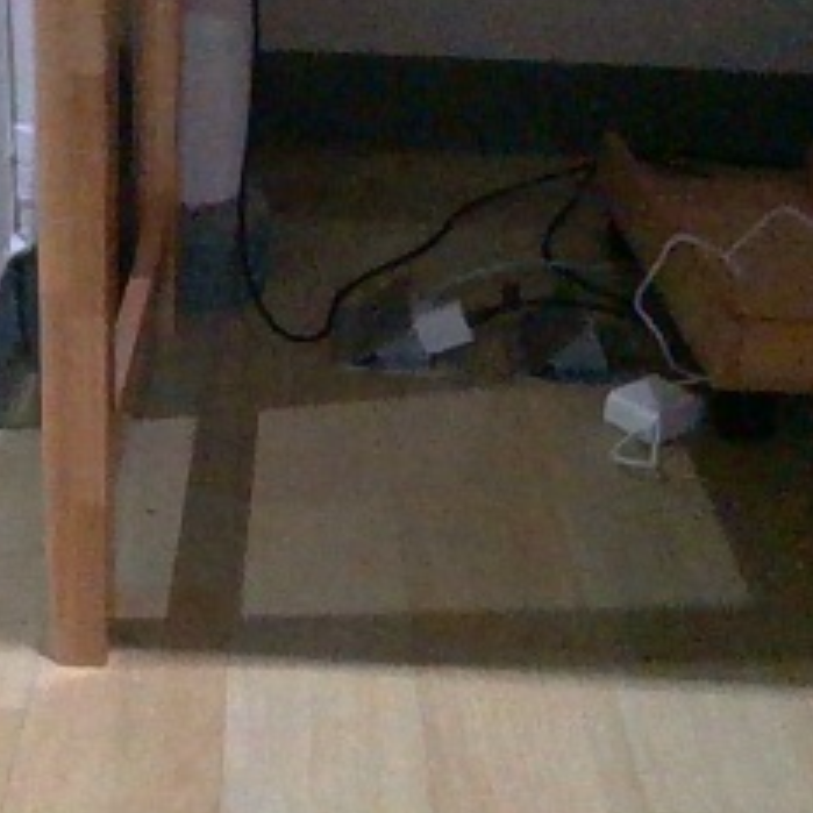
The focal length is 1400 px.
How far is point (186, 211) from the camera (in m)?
1.30
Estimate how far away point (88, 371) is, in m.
0.79
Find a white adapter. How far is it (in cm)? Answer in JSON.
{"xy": [650, 409], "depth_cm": 113.0}
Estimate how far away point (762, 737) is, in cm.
84.3
